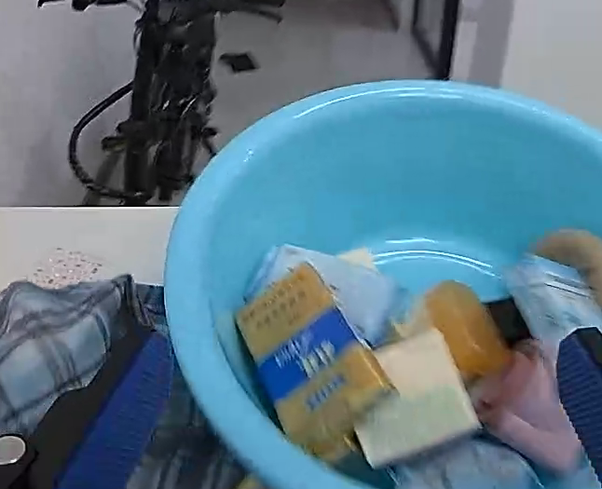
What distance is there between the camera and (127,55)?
2.065 m

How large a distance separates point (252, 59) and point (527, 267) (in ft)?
8.847

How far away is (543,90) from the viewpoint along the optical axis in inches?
61.82

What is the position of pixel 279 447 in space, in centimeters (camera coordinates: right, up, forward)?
(-1.0, -8.0, 21.7)

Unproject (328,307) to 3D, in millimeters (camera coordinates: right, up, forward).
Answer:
(14, -32, 287)

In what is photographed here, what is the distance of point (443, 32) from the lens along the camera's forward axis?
253.4 cm

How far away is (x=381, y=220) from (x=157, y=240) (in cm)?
20.7

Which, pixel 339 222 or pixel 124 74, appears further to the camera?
pixel 124 74

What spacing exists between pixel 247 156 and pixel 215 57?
2.706m

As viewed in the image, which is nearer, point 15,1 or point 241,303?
point 241,303

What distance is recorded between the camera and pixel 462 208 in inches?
16.34

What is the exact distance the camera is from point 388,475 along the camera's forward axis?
28.7 centimetres

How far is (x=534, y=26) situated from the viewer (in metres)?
1.442

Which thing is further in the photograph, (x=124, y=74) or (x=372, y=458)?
(x=124, y=74)

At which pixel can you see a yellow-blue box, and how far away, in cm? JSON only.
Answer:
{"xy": [311, 353], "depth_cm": 28.1}

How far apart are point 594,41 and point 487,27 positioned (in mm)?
345

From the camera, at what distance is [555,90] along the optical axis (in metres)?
1.569

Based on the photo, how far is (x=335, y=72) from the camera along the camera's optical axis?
8.917ft
